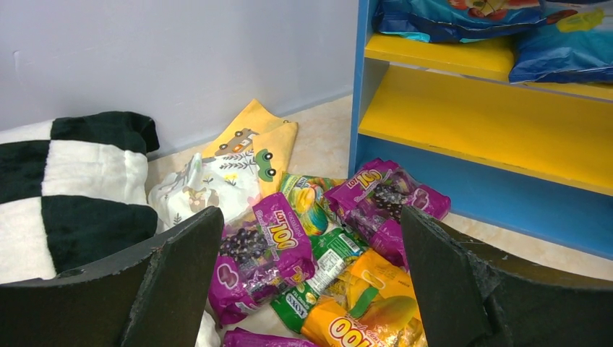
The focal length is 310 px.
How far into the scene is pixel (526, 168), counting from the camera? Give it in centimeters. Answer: approximately 42.9 cm
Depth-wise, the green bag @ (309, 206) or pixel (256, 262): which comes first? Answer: pixel (256, 262)
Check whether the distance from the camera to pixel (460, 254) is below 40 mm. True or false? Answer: false
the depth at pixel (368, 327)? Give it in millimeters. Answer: approximately 366 mm
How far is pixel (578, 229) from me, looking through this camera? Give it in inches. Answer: approximately 20.1 in
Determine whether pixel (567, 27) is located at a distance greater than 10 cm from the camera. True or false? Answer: true
